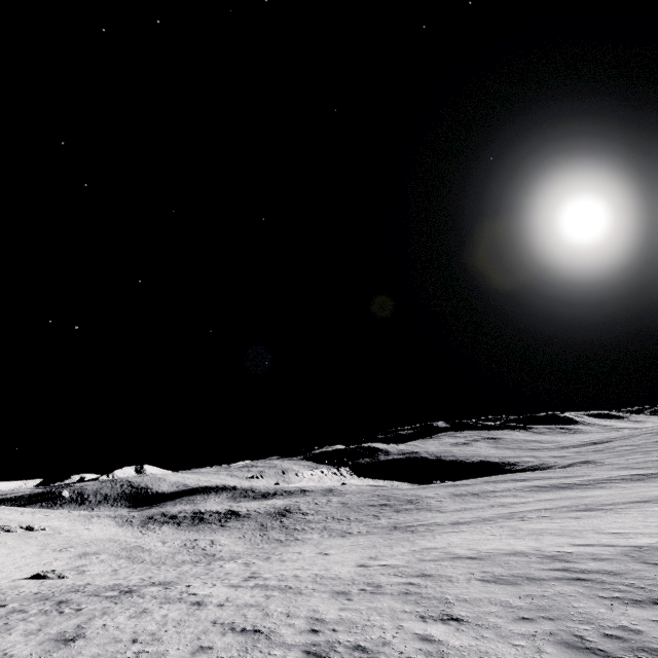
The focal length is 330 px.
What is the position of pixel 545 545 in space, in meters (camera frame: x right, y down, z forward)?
(8.29, 8.29, 12.60)

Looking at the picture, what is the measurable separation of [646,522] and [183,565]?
27.8 meters

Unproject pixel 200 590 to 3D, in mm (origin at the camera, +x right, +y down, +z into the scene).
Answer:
(-4486, 9171, 11531)

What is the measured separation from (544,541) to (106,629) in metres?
15.3

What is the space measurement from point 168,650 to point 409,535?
2019 cm

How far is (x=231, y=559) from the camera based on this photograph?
82.9ft

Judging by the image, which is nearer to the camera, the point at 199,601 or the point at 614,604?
the point at 614,604

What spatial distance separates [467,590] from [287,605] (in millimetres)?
4578

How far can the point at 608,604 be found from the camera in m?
6.56

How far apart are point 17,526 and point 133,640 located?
45434mm

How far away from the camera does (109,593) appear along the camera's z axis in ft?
41.2

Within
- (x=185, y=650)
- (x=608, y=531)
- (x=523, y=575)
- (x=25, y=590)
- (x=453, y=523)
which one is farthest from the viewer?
(x=453, y=523)

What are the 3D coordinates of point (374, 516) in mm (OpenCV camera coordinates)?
(5671, 23258, 40781)

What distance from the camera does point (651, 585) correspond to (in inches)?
283

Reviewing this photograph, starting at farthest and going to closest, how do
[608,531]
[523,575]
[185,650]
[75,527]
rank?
[75,527] > [608,531] > [523,575] > [185,650]

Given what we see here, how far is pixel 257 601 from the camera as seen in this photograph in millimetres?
9125

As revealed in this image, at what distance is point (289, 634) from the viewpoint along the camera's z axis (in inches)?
256

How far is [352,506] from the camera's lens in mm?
50875

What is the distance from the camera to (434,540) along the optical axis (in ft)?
60.0

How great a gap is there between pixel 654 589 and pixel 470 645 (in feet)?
15.7

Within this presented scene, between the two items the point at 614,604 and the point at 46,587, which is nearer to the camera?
the point at 614,604

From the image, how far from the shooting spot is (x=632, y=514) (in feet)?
56.1

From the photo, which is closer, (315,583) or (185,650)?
(185,650)
